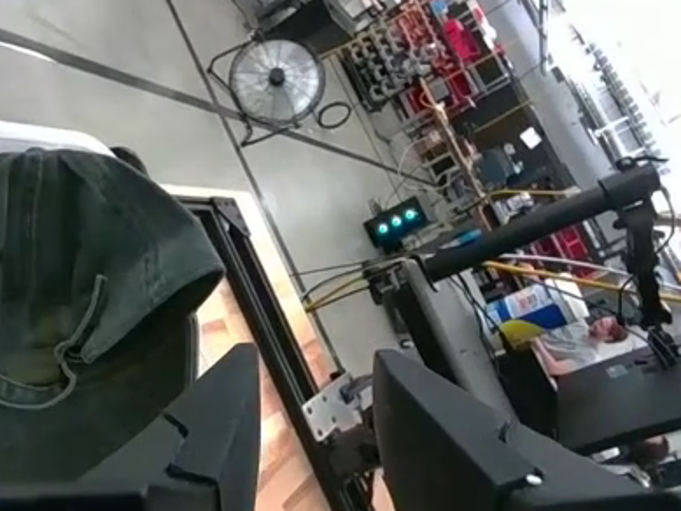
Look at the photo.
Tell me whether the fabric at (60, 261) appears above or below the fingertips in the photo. The fabric at (60, 261) appears above the fingertips in the photo.
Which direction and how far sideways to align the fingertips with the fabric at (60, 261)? Around 14.0 centimetres left.
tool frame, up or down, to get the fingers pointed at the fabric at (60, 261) Shift down.
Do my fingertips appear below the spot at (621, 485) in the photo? No.
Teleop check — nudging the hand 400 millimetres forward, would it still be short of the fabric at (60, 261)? No
